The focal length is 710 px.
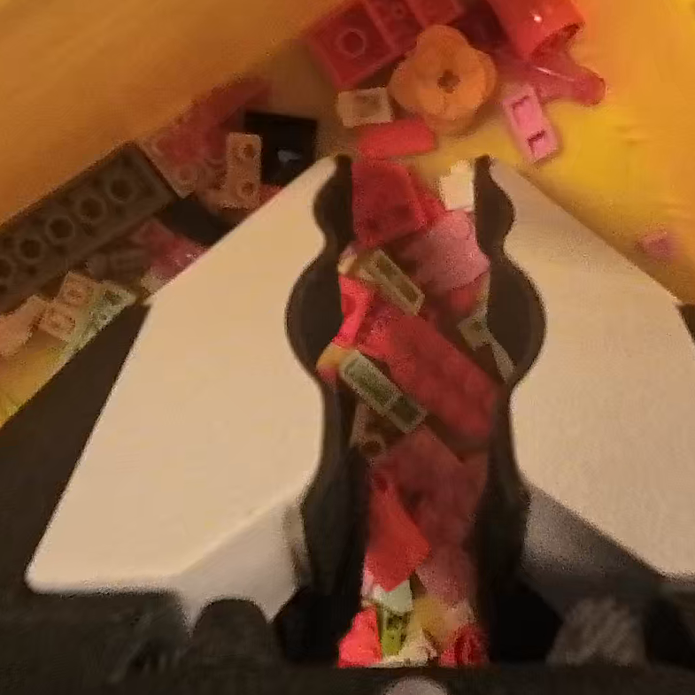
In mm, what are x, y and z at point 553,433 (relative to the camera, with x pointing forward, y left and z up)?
(77, -23, -9)

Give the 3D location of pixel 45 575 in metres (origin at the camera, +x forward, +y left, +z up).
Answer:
(0.070, 0.026, -0.019)

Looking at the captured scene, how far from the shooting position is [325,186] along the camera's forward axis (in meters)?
0.120

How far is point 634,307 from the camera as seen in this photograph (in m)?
0.092

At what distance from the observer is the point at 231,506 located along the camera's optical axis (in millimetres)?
74

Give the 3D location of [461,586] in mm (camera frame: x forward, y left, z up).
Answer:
(201, -32, -62)

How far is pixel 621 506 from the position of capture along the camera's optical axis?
0.070 metres

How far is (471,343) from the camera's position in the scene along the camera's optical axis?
0.177m

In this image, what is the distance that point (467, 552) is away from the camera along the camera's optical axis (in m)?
0.198

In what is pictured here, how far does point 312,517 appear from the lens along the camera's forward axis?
7.4cm

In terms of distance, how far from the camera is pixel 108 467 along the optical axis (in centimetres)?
7.9

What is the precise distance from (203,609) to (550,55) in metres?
0.136

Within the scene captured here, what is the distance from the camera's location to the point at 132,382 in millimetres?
88
